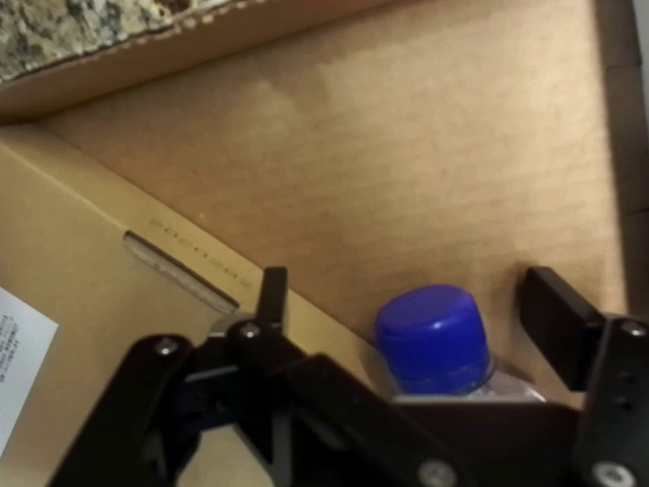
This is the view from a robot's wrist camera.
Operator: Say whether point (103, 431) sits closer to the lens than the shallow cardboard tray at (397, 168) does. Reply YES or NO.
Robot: YES
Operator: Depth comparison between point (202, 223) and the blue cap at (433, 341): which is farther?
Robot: Point (202, 223) is farther.
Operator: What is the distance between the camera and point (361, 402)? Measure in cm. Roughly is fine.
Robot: Maybe 9 centimetres.
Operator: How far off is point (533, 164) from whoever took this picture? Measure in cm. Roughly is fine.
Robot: Depth: 16 centimetres.
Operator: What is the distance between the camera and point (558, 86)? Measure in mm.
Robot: It's roughly 148 millimetres from the lens.
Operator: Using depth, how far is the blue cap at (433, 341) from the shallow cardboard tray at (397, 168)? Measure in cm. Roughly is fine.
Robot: About 6 centimetres, straight-line.
